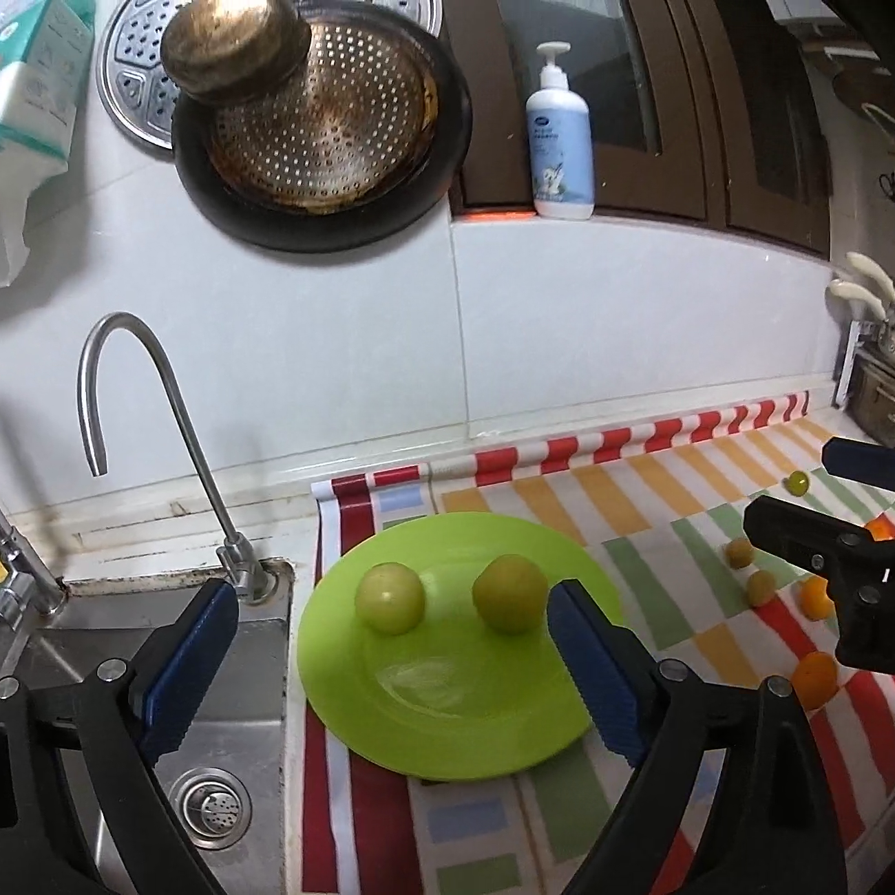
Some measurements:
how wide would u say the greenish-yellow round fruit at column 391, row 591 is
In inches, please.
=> 2 inches
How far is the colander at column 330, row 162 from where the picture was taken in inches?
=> 9 inches
